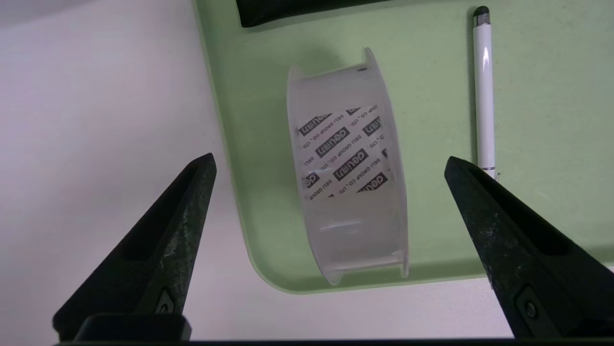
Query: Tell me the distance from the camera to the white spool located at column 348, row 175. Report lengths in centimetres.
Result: Approx. 10.8 cm.
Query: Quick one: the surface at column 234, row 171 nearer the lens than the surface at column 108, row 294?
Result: No.
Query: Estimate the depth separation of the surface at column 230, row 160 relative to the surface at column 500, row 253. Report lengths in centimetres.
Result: Approx. 12.9 cm.
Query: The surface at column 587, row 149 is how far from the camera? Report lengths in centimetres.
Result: Approx. 18.1 cm.
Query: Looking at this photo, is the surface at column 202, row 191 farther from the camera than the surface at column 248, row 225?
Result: No.
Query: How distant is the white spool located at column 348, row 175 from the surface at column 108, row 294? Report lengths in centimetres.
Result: Approx. 7.5 cm.
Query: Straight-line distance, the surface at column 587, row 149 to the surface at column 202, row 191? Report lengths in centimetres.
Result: Approx. 21.6 cm.
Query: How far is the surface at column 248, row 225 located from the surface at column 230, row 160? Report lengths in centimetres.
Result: Approx. 4.8 cm.
